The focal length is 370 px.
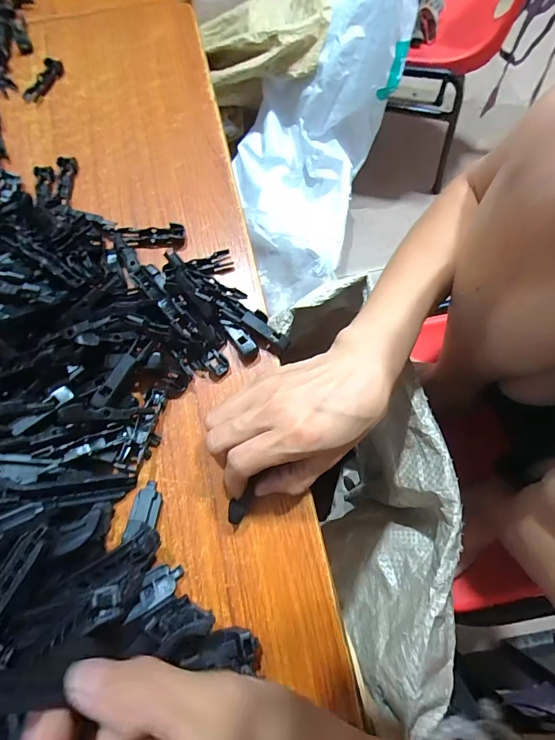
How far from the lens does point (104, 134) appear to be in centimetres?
34.0

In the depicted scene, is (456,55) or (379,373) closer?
(379,373)

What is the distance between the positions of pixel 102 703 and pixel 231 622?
11.7 cm

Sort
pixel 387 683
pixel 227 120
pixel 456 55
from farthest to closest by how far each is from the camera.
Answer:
pixel 227 120
pixel 456 55
pixel 387 683

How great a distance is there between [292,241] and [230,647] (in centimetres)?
76.8

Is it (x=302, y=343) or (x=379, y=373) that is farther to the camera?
(x=302, y=343)

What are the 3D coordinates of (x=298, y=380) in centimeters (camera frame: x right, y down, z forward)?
(1.2, 0.6, 21.6)

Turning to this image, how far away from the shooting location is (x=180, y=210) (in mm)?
314

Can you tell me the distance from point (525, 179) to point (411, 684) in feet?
0.989

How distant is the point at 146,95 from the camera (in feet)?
1.165

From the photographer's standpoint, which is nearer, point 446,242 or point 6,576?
point 6,576

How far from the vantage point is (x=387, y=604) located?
31.8 cm

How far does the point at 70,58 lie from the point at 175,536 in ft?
1.513

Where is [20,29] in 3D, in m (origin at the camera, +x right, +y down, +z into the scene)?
(-0.266, -0.352, 0.381)

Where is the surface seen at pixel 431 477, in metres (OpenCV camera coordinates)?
(0.116, 0.080, 0.276)

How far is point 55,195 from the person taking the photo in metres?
0.313

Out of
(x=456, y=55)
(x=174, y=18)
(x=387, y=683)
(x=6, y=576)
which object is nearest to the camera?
(x=6, y=576)

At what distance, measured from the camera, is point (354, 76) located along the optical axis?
0.802 m

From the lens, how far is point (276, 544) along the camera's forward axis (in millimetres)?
234

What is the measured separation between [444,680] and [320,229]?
34.34 inches

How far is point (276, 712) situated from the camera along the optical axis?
117 mm

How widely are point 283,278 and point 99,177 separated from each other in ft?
2.066

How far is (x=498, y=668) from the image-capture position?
0.642 meters
